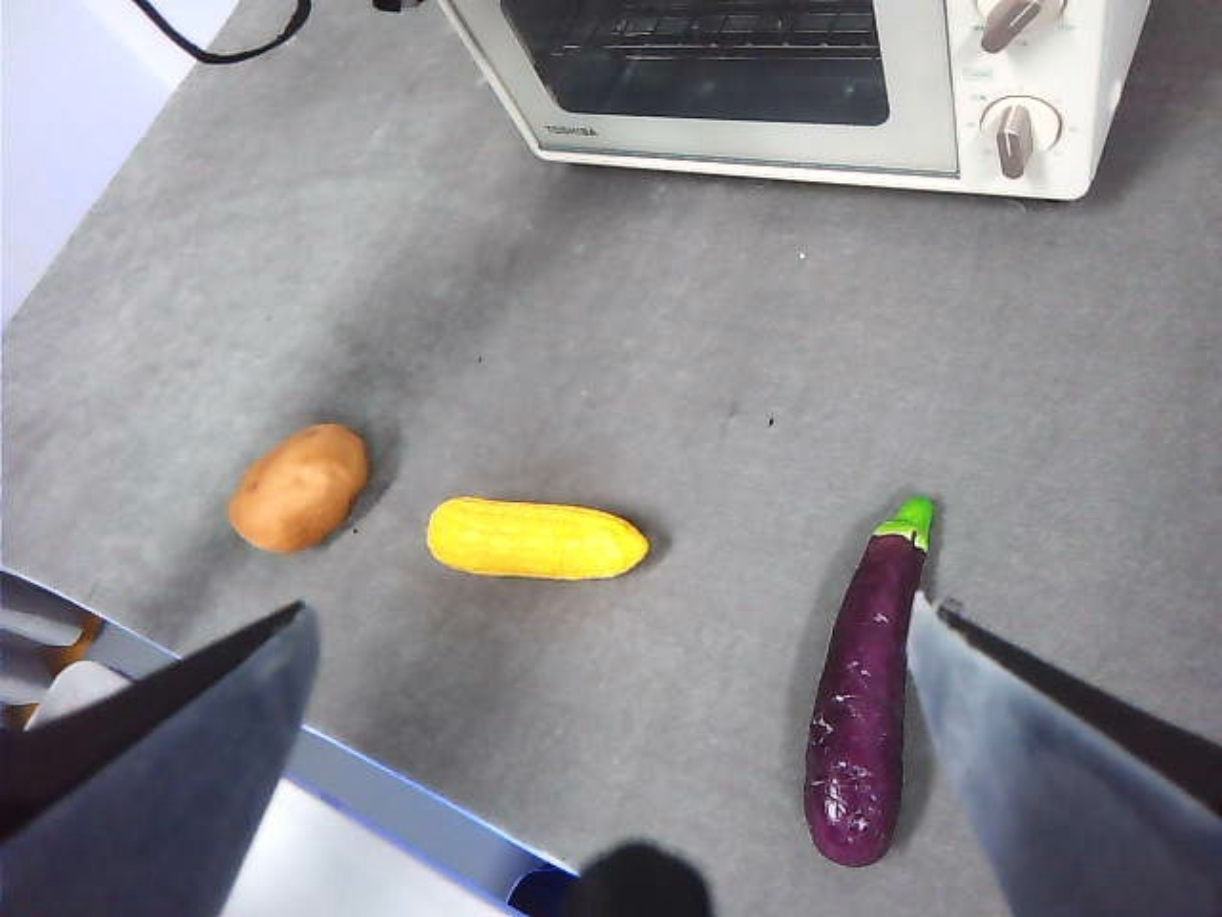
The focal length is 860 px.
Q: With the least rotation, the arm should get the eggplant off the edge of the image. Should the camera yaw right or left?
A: Left.
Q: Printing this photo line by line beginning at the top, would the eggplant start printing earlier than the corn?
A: No.
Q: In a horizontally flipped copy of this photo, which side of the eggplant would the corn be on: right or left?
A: Right.
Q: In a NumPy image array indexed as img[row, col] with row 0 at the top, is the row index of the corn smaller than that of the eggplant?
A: Yes.
